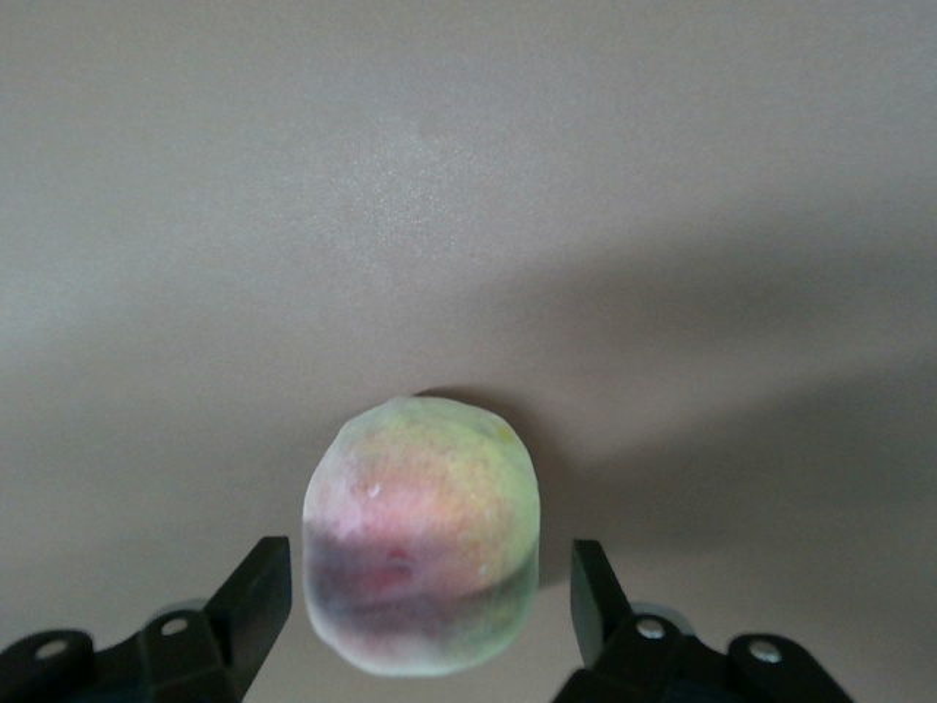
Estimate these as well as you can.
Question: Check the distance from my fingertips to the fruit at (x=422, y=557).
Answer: 23 millimeters

